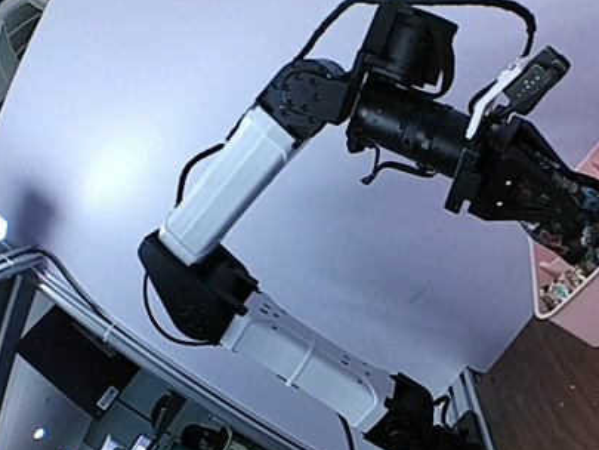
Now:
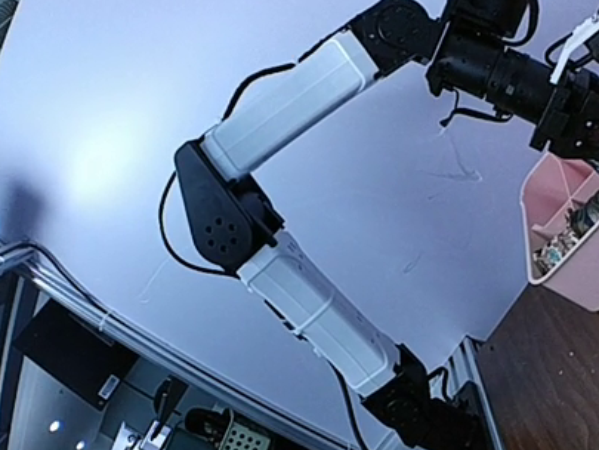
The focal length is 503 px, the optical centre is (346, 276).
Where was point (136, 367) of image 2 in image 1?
[136, 380]
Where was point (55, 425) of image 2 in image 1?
[40, 432]
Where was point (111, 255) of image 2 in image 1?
[120, 267]
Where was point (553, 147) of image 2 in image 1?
moved
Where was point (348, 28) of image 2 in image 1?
moved
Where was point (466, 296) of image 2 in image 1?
[469, 328]
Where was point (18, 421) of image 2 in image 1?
[3, 425]
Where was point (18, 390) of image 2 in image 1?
[5, 394]
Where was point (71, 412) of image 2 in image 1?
[57, 420]
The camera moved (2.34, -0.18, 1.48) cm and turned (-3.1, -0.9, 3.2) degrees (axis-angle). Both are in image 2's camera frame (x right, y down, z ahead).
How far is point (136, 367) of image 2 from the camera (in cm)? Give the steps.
In image 1: (136, 380)
Lens distortion: too large to triangulate
Estimated depth ≈ 94.0 cm
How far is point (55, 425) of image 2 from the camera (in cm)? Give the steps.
In image 1: (40, 432)
Lens distortion: too large to triangulate
Estimated depth ≈ 505.8 cm
